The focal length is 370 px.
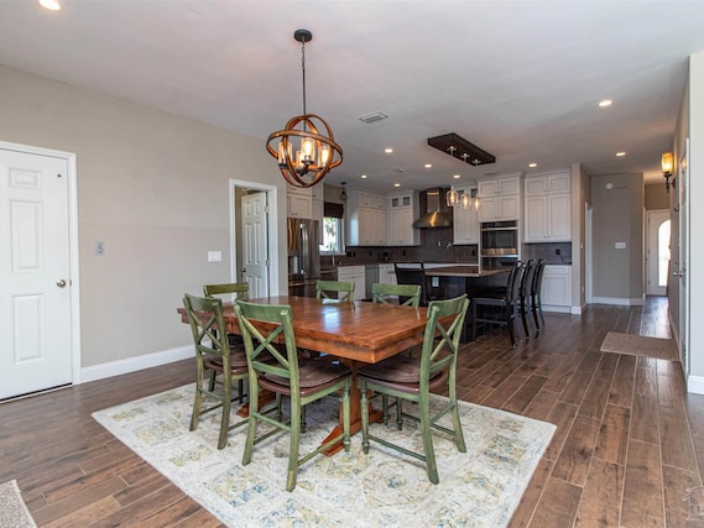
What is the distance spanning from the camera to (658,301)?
25.4 ft

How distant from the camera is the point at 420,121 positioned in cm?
407

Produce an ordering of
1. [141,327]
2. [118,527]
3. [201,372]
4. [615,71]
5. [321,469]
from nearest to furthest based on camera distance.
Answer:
[118,527], [321,469], [201,372], [615,71], [141,327]

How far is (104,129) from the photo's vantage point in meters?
3.45

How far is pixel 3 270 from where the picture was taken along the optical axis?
296cm

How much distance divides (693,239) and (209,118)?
4503mm

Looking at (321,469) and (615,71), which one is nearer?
(321,469)

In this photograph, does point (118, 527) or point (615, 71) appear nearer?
point (118, 527)

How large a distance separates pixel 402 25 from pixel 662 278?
957cm

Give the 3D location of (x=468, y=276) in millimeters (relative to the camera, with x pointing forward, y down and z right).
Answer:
(4425, 148, 1390)

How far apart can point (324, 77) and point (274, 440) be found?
272cm

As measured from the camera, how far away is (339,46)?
8.51ft

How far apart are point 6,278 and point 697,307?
539 centimetres

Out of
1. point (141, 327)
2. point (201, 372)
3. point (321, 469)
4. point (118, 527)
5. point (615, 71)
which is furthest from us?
point (141, 327)

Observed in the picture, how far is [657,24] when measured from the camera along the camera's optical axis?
7.80 feet

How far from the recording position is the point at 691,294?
286 centimetres

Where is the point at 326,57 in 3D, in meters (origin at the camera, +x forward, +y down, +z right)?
(2.74, -1.52, -0.19)

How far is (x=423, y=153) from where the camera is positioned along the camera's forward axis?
541 centimetres

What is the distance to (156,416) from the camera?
2615 millimetres

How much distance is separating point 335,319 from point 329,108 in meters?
2.38

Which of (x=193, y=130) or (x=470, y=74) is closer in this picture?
(x=470, y=74)

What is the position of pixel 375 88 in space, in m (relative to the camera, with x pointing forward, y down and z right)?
(3.26, -1.54, 0.21)

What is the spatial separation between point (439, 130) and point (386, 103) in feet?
3.41
